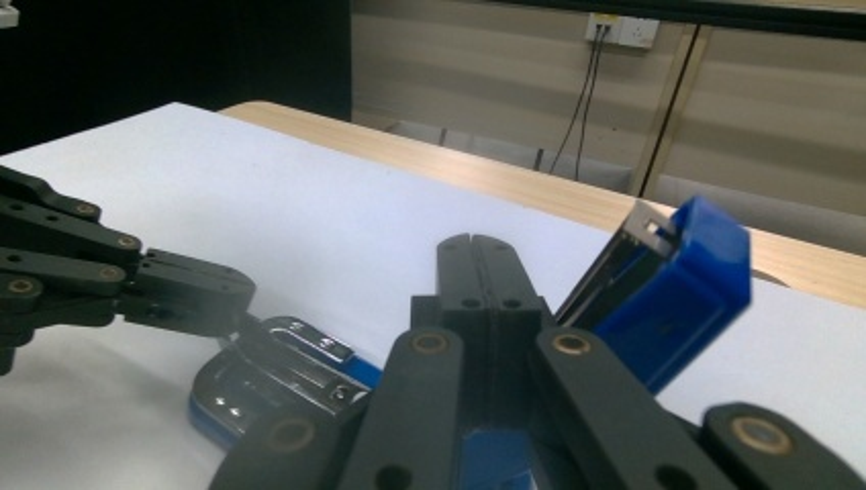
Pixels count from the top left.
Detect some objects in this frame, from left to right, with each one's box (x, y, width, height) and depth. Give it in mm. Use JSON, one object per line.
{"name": "blue stapler", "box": [190, 316, 190, 133], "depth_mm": 164}
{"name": "white power outlet", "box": [584, 12, 76, 37], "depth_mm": 1143}

